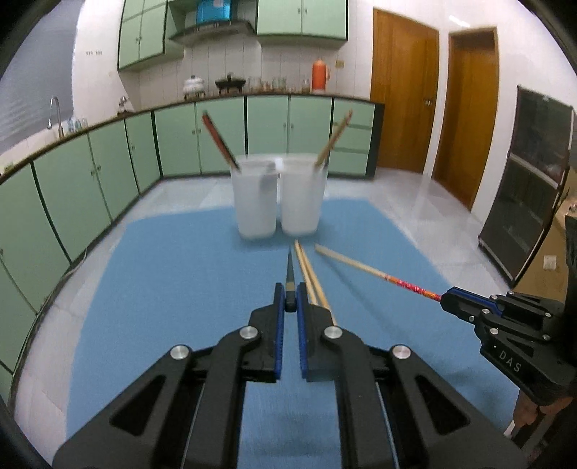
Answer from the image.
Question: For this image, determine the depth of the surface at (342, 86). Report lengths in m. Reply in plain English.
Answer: The surface at (342, 86) lies at roughly 1.91 m from the camera.

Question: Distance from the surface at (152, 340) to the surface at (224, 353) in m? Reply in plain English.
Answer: The distance of the surface at (224, 353) from the surface at (152, 340) is about 0.22 m.

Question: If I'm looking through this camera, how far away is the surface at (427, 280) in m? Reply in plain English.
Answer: From the viewpoint of this photo, the surface at (427, 280) is 0.30 m away.

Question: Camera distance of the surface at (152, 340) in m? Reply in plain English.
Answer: The surface at (152, 340) lies at roughly 0.21 m from the camera.

